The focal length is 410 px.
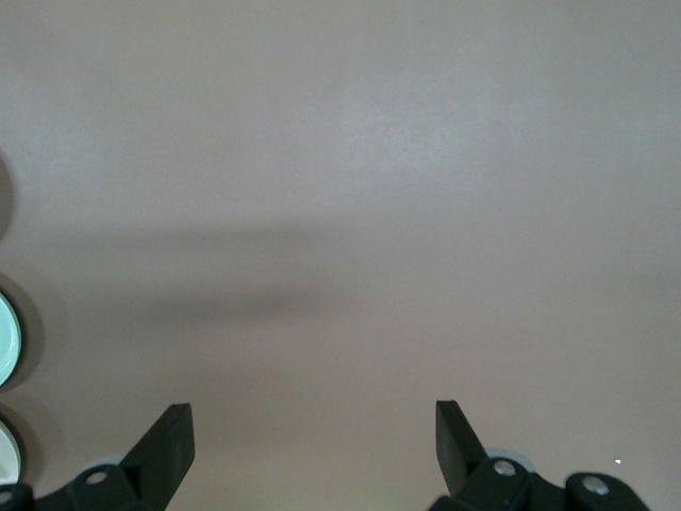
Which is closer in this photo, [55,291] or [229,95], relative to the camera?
[229,95]

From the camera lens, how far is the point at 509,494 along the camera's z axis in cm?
9.5

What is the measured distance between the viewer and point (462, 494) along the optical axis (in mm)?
95

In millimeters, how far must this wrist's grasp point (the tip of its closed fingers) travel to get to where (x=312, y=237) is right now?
415

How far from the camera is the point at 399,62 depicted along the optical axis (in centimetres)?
52.5

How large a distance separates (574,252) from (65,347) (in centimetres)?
74.2

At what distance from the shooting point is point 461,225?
568 mm

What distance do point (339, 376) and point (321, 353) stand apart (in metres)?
0.044

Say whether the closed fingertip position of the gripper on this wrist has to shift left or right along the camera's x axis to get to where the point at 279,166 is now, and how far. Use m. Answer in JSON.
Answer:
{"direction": "left", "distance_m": 0.074}

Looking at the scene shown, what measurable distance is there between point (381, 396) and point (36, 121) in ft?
1.982

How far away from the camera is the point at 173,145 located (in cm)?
54.2

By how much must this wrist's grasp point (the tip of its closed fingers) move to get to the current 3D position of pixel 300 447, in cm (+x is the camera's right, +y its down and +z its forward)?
(-5.4, 23.2, 46.4)

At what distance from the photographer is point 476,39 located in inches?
20.51

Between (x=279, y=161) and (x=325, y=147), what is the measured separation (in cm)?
6.4

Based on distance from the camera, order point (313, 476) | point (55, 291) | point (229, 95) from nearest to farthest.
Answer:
point (229, 95) < point (55, 291) < point (313, 476)

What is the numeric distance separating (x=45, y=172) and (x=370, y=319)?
486mm

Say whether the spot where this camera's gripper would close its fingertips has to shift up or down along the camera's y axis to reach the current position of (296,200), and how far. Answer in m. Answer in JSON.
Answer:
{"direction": "up", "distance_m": 0.136}

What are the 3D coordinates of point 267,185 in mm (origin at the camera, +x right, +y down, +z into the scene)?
(-102, -96, 554)

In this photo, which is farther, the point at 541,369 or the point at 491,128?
the point at 541,369

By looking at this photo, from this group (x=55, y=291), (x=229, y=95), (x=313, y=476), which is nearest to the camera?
(x=229, y=95)

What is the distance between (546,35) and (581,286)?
13.48 inches

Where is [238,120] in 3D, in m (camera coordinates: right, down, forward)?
(-0.136, -0.178, 0.537)

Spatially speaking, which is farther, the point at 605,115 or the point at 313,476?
the point at 313,476

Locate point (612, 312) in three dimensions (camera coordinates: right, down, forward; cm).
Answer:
(39.2, 8.1, 59.5)

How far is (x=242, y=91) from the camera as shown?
0.530 metres

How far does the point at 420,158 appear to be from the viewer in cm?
54.9

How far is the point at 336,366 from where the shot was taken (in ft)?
1.985
